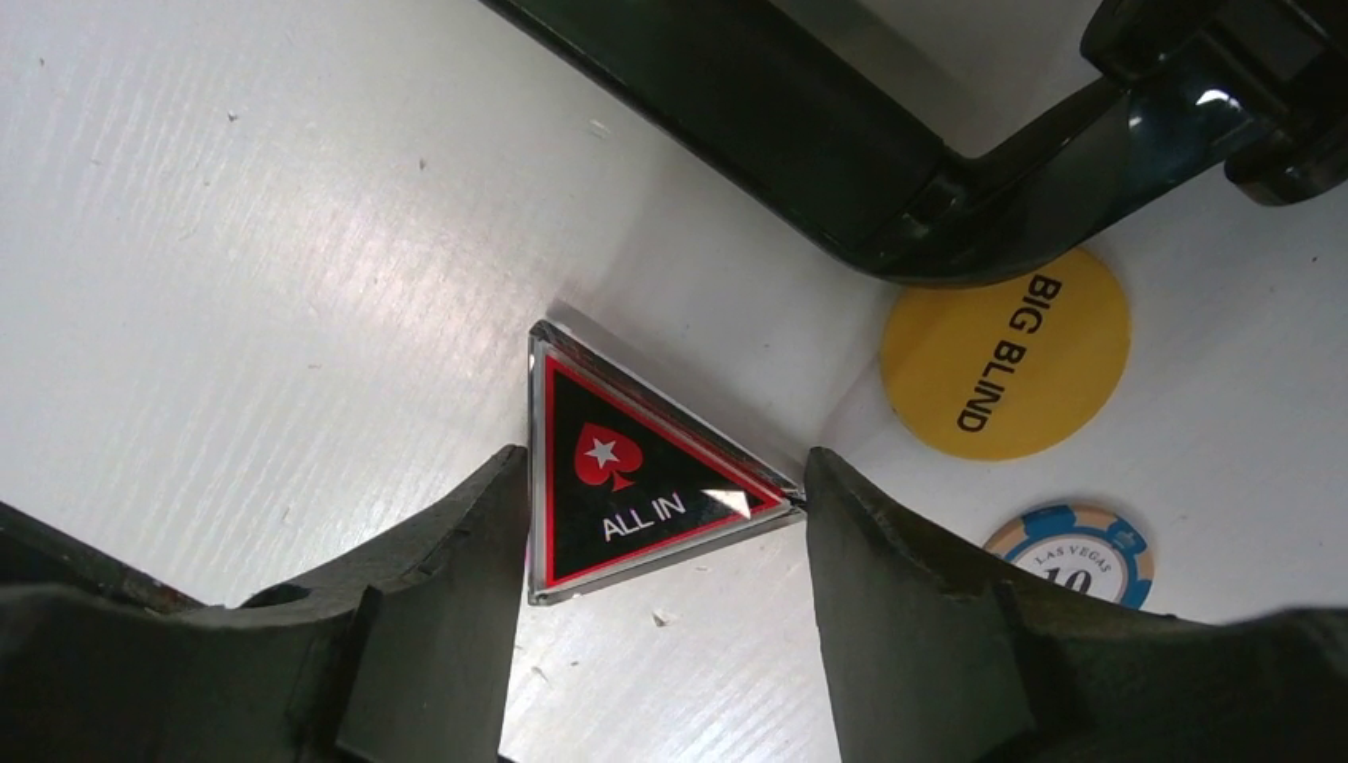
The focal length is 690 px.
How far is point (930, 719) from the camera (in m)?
0.07
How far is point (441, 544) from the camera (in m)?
0.09
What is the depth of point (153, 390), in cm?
15.6
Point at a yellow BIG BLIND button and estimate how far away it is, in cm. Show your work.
Location: (1003, 356)
Edge pixels: (887, 391), (1128, 334)
Apparent size = √((1128 - 887)² + (391 - 334)²) = 248 px
True size ≈ 4.8 cm
Distance = focal length · true size / apparent size = 690 · 4.8 / 248 = 13.4 cm
